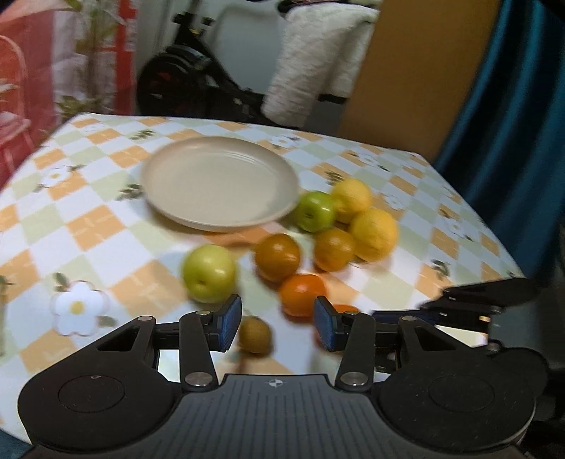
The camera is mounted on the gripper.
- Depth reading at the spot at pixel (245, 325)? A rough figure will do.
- 18 cm
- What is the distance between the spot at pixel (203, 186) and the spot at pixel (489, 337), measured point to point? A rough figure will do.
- 32 cm
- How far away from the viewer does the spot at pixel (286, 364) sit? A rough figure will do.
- 19 cm
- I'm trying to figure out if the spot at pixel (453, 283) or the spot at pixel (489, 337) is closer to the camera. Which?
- the spot at pixel (489, 337)
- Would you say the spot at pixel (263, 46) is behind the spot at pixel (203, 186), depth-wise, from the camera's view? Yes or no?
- yes
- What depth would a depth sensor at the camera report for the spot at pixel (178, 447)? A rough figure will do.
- 4 cm
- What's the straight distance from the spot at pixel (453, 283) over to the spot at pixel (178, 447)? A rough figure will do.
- 37 cm
